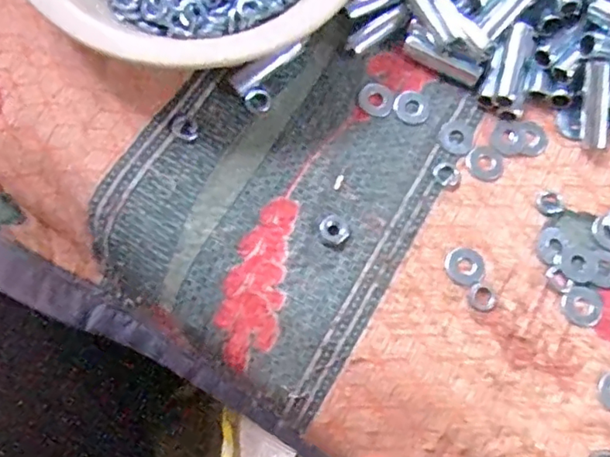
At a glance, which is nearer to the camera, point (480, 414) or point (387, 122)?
point (480, 414)

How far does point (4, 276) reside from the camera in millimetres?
277

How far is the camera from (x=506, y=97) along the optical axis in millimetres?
263

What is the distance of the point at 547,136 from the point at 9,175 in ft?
0.887

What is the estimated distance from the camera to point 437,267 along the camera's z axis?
0.257m

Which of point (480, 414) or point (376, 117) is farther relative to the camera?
point (376, 117)

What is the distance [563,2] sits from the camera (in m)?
0.261

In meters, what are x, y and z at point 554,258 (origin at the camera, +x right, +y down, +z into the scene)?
(0.122, 0.015, 0.258)

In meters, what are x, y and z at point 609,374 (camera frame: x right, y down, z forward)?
(0.141, 0.067, 0.243)

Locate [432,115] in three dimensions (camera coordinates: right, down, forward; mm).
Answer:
(67, -59, 279)

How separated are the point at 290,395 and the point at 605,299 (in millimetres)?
158

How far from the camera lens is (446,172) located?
0.890 feet

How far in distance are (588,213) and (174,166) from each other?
0.207 m

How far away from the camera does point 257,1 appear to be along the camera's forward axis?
0.252 m

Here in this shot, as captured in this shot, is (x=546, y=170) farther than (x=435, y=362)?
Yes

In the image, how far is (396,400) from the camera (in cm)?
24.2

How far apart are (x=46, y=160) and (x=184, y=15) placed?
94 mm

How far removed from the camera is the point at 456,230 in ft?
0.865

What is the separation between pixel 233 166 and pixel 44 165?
0.287 feet

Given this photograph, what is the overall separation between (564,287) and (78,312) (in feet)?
0.831

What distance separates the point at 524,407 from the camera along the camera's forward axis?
0.237m
